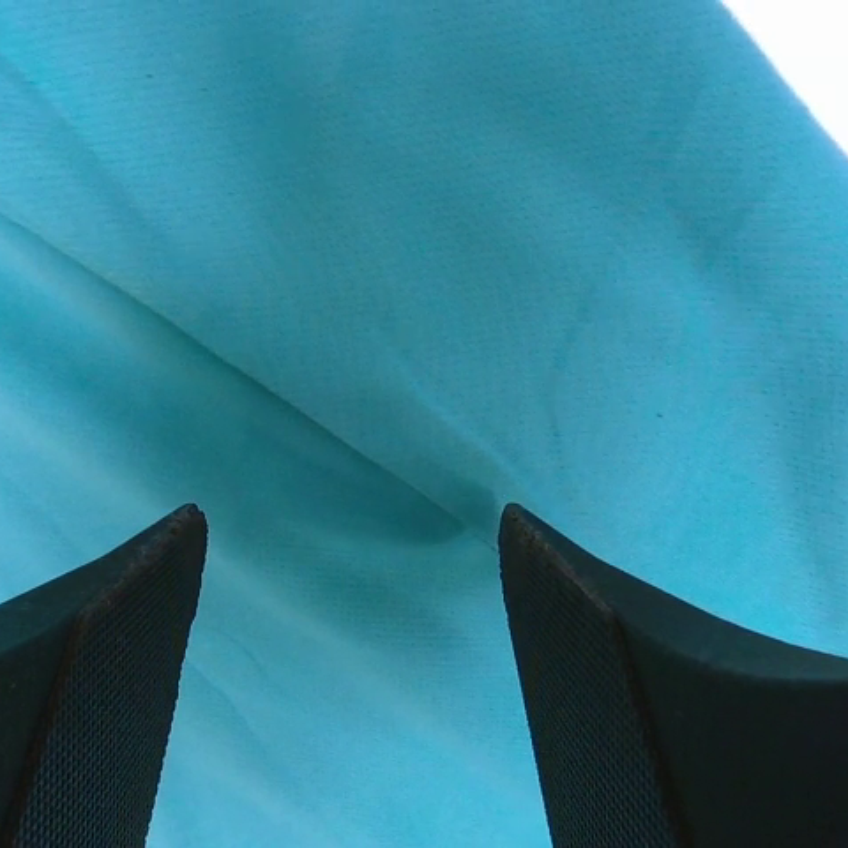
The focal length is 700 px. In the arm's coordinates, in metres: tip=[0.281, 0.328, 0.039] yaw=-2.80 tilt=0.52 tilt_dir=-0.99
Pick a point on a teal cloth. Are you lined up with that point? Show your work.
Teal cloth: at (348, 274)
Going straight down, the gripper lands at: (361, 482)
Error right in the picture ≈ -0.002 m
Error up in the picture ≈ 0.050 m
Picture right, in the arm's axes = (cos(yaw), sin(yaw)) = (cos(-2.80), sin(-2.80)) = (-0.942, -0.335)
Picture up, in the arm's axes = (-sin(yaw), cos(yaw)) = (0.335, -0.942)
Move = error right · picture right + error up · picture up = -0.002 · (-0.942, -0.335) + 0.050 · (0.335, -0.942) = (0.019, -0.046) m
New position = tip + move = (0.281, 0.328) + (0.019, -0.046) = (0.300, 0.282) m
Length of the move = √(0.019² + (-0.046)²) = 0.050 m
Lined up (within 0.02 m)? 0.050 ≥ 0.02, so no
